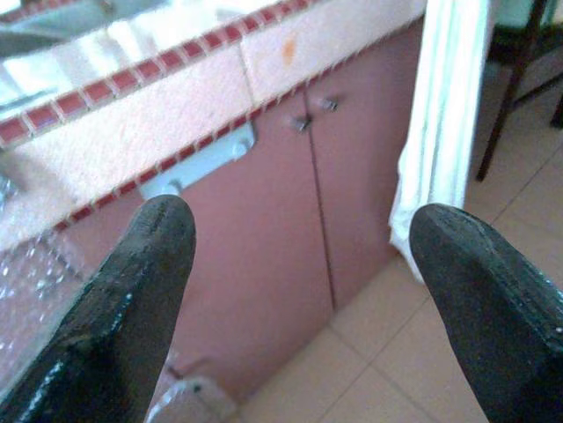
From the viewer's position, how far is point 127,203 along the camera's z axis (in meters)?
0.339

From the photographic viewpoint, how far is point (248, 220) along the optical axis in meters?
0.502

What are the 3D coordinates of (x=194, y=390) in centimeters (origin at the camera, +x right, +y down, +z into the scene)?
(-15.3, 30.9, 61.5)

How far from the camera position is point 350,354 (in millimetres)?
822

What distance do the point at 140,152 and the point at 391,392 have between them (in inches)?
28.63

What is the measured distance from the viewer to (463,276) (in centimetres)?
7.8

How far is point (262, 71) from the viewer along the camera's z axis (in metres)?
0.337

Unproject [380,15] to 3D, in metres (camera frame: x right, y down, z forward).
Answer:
(0.111, -0.226, 0.411)

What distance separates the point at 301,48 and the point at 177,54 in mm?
134

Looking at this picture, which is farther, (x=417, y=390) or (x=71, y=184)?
(x=417, y=390)

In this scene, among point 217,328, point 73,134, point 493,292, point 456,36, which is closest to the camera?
point 493,292

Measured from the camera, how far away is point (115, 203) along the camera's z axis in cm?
32.6

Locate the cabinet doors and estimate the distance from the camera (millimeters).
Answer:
(290, 195), 540 millimeters

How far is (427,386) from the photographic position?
75.7cm

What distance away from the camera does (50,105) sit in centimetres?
23.8

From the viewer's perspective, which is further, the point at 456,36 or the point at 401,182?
the point at 401,182

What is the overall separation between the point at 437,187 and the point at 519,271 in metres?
0.591

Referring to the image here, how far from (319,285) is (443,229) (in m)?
0.713
